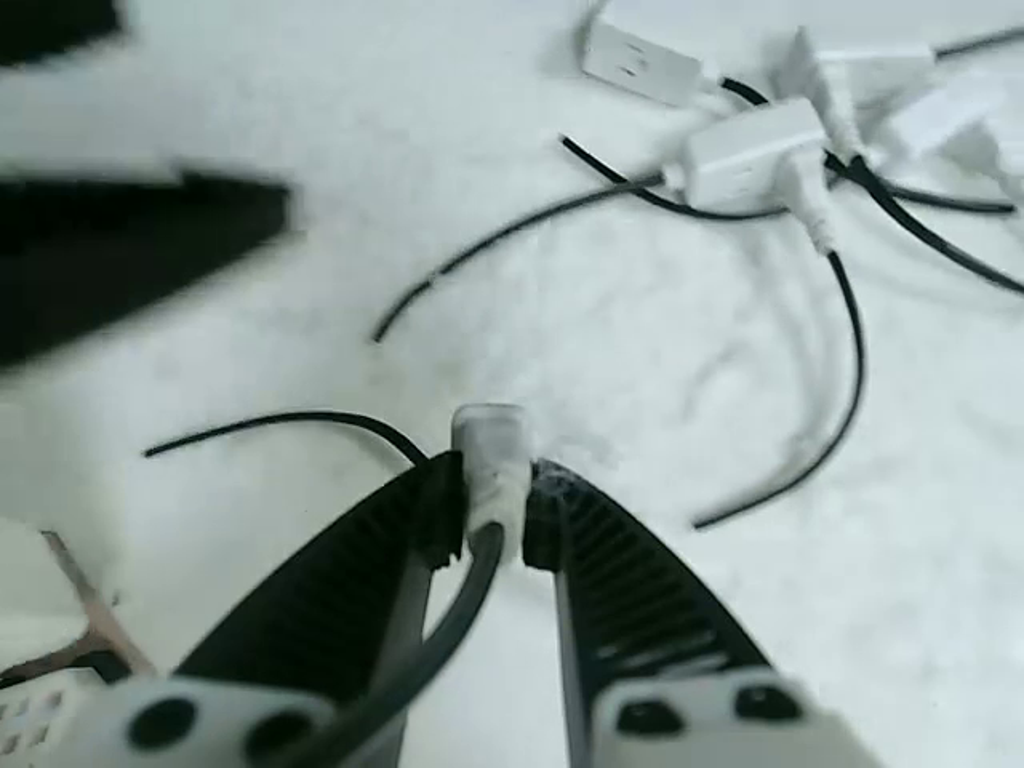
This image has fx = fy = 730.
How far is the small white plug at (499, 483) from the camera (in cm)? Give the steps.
Real size ≈ 1.1 cm
Opposite edges: (466, 483), (528, 483)
Size in pixels = 528 - 466 = 62 px
Distance = focal length * real size / size in pixels = 730 * 1.1 / 62 = 13.0 cm
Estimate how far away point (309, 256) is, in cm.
28.4
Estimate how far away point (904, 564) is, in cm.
23.3
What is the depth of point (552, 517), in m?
0.119
